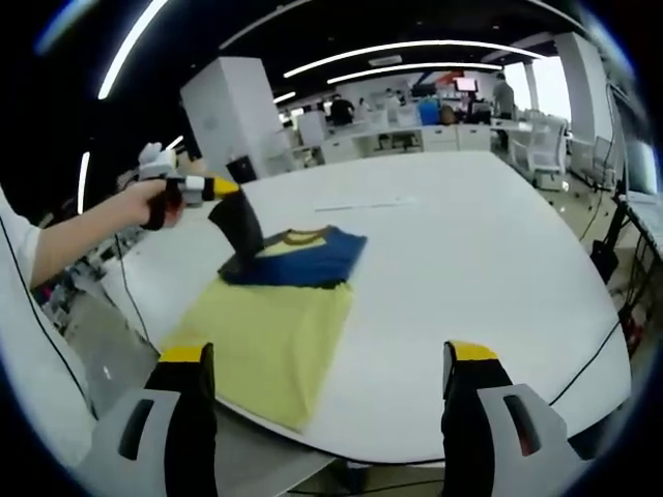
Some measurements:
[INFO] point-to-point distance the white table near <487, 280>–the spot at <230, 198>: 45.7 cm
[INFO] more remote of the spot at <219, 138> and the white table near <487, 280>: the spot at <219, 138>
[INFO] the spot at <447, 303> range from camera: 28.1 cm
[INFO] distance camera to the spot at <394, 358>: 24.1 cm
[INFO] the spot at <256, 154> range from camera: 277.7 cm
